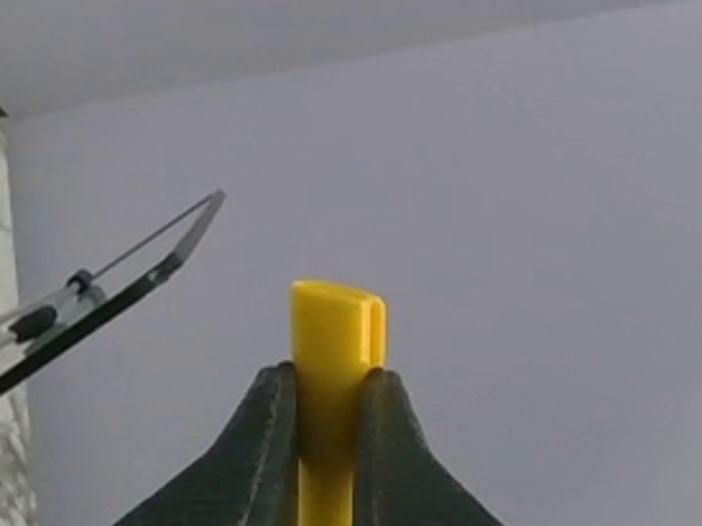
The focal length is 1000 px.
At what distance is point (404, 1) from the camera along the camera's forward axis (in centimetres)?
92.2

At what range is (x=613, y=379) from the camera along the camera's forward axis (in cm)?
86.8

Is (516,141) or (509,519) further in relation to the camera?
(516,141)

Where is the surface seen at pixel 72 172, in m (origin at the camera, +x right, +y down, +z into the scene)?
(-0.268, -0.087, 0.972)

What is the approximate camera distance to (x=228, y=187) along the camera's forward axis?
3.137 feet

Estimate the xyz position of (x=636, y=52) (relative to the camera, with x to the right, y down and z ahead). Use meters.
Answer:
(0.283, -0.208, 0.980)

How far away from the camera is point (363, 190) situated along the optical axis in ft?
3.107

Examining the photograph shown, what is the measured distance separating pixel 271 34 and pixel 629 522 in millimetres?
537

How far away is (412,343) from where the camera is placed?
89.2 centimetres

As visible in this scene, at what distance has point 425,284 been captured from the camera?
91.1 cm

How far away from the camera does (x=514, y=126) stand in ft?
3.152

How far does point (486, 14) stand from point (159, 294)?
1.345 ft

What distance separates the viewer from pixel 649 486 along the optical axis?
0.834m

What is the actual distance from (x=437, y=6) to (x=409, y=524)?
89.7cm

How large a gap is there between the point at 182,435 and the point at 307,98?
1.137 ft

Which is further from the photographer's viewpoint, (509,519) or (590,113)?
(590,113)

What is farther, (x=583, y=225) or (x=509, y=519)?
(x=583, y=225)

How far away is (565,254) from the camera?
2.991 ft

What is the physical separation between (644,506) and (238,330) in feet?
1.256

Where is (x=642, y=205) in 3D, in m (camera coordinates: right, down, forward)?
(0.271, -0.053, 0.923)

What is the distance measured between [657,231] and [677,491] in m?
0.236
